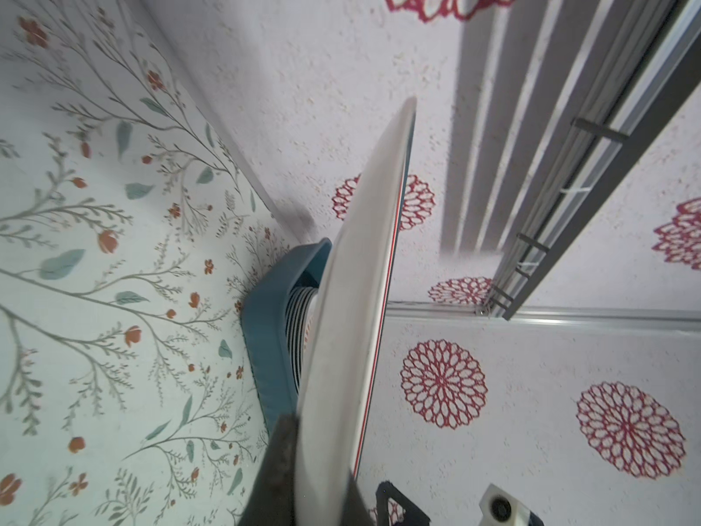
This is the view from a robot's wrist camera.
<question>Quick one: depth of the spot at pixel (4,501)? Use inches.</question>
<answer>5 in</answer>
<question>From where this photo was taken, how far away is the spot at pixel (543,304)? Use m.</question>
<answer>0.83 m</answer>
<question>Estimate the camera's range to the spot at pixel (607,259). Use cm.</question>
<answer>61 cm</answer>
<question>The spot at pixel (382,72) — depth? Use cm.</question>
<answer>32 cm</answer>
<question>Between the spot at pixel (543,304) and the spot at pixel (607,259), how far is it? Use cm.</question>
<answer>24 cm</answer>
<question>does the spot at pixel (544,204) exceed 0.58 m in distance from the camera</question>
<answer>no</answer>
